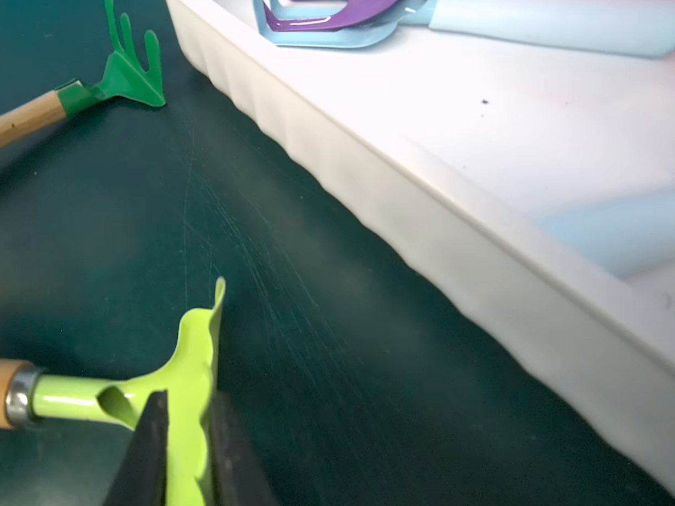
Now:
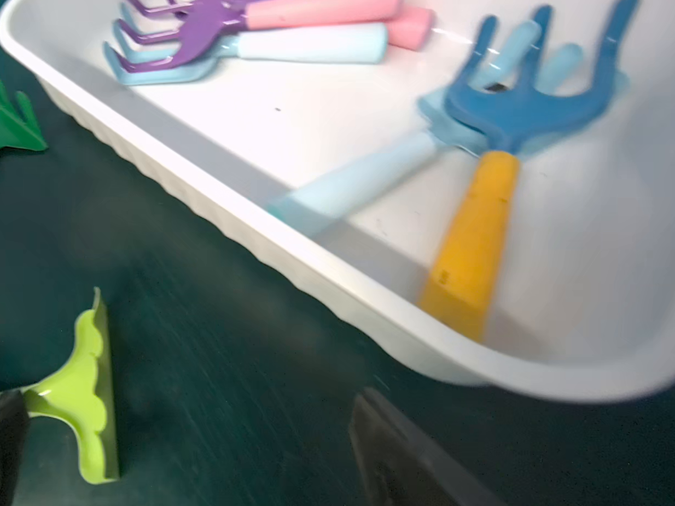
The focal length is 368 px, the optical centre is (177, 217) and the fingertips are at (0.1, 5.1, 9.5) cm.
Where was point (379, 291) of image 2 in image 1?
out of view
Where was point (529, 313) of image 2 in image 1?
out of view
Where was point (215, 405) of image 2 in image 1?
out of view
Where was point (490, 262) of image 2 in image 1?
out of view
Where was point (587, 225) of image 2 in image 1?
out of view
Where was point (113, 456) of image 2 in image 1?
out of view
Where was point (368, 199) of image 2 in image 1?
[658, 259]
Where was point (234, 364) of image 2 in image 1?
[399, 451]
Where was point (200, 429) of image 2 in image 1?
out of view
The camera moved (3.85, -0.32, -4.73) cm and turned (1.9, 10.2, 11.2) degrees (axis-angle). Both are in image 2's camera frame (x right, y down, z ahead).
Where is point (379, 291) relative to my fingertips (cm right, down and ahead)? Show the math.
In image 1: out of view, so can't triangulate
Estimated depth ≈ 12.5 cm
Right of the camera = (x - centre x) × depth / focal length = (379 - 177) × 12.5 / 368 = 6.9 cm
Down from the camera = (y - centre y) × depth / focal length = (291 - 217) × 12.5 / 368 = 2.5 cm
Offset = (right, down, depth) - fingertips = (6.9, 2.5, 12.5) - (0.1, 5.1, 9.5) = (6.8, -2.6, 3.0) cm
Between the fingers? no
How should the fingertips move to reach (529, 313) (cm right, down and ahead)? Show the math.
In image 1: out of view, so can't triangulate
Estimated depth ≈ 17.4 cm
Right of the camera ≈ 16.7 cm
Down from the camera ≈ 4.3 cm
Offset = (right, down, depth) - fingertips = (16.7, 4.3, 17.4) - (0.1, 5.1, 9.5) = (16.6, -0.8, 7.9) cm
Between the fingers? no
